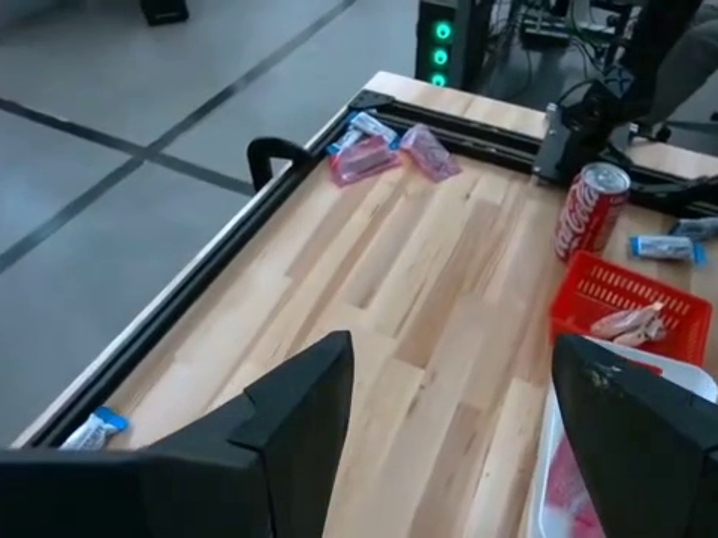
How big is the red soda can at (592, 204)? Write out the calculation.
Real span ≈ 11.6 cm
Opposite edges: (569, 254), (612, 164)
Apparent span = √((612 − 569)² + (254 − 164)²) = 100 px
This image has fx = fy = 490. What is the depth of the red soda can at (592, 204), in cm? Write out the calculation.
Distance = focal length × real span / apparent span = 490 × 11.6 / 100 = 56.8 cm
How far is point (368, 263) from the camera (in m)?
0.609
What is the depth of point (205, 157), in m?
2.141
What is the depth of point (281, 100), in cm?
248.4
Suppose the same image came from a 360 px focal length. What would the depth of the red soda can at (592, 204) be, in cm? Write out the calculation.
Distance = focal length × real span / apparent span = 360 × 11.6 / 100 = 41.8 cm
